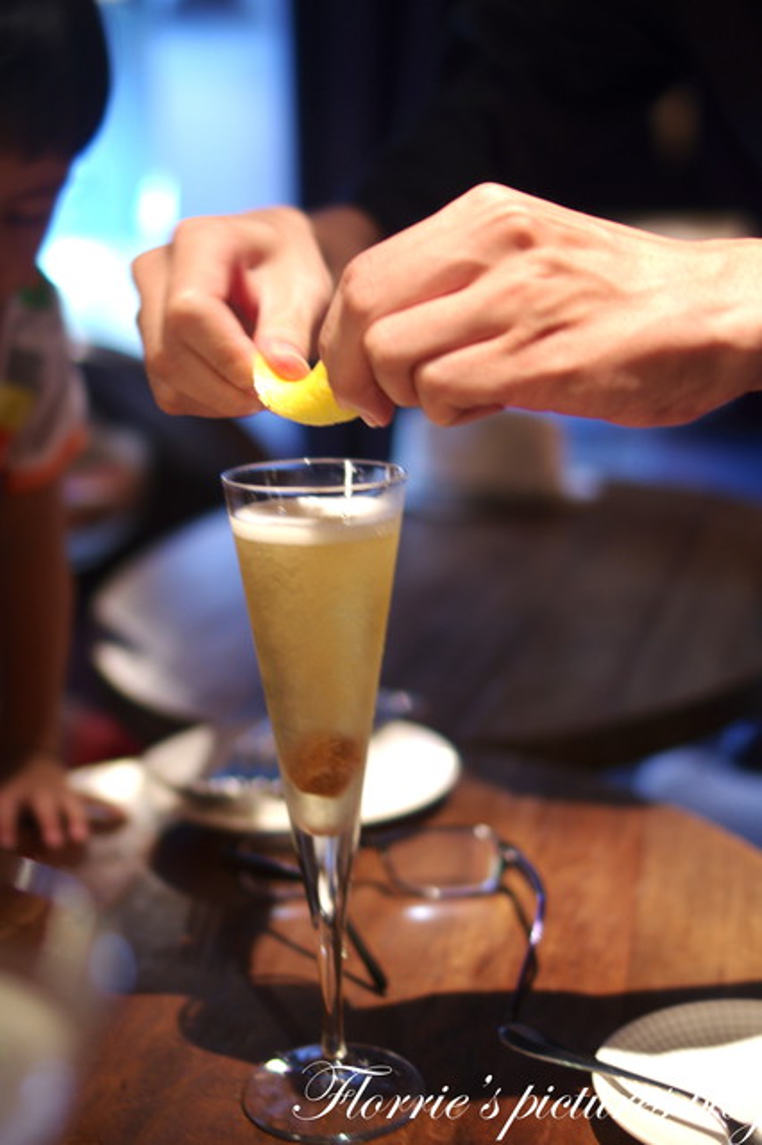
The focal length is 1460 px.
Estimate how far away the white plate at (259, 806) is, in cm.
80.3
